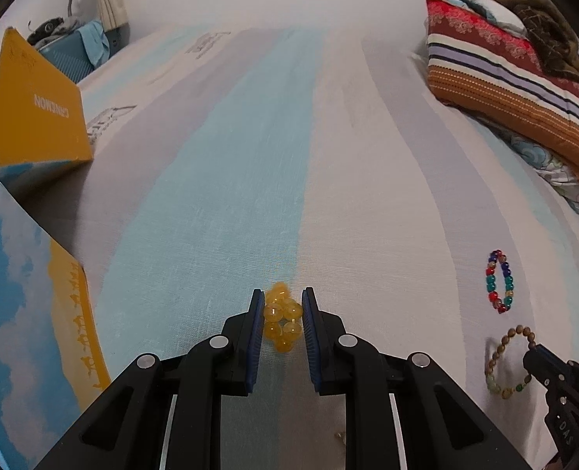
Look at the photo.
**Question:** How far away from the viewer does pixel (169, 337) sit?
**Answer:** 0.135 meters.

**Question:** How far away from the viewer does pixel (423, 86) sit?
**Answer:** 0.531 meters.

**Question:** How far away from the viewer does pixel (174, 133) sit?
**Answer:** 0.274 meters.

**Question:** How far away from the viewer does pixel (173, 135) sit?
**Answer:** 0.270 meters.

